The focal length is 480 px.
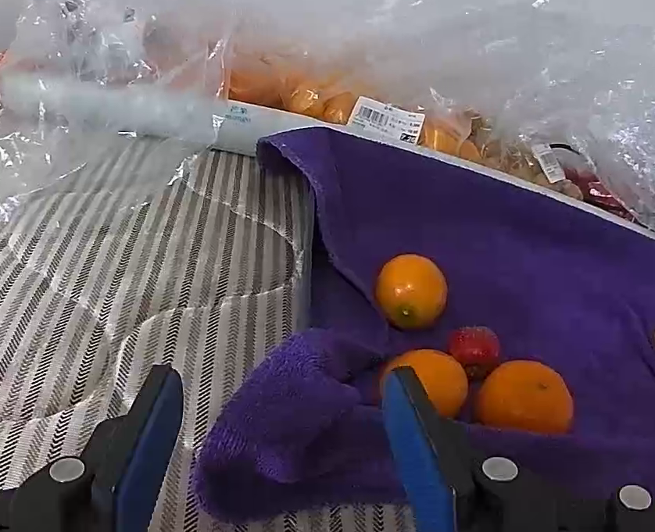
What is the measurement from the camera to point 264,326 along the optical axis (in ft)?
0.67

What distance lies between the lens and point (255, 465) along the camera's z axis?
12.6 cm

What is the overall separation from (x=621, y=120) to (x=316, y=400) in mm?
431

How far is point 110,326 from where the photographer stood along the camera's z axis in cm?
17.9

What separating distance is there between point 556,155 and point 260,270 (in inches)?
12.13

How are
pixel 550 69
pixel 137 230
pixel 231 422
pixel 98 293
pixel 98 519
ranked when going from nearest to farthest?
pixel 98 519 < pixel 231 422 < pixel 98 293 < pixel 137 230 < pixel 550 69

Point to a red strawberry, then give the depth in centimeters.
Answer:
(475, 341), 19.9 centimeters

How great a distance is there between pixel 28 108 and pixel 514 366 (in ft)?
0.82

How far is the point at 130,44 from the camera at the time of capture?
238 millimetres

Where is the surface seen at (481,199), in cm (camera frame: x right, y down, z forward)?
(10.3, -4.4, 30.8)

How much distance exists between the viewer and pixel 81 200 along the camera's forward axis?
9.14 inches

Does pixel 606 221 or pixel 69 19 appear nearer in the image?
pixel 69 19

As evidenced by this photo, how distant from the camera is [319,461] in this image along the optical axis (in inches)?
5.22

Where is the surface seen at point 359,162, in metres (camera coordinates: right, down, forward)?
(0.020, -0.063, 0.287)

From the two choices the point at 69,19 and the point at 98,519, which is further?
the point at 69,19

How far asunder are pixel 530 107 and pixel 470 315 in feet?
0.84

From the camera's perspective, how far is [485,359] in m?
0.20

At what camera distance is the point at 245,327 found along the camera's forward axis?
200mm

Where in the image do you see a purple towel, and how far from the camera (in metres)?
(542, 259), 0.306 metres
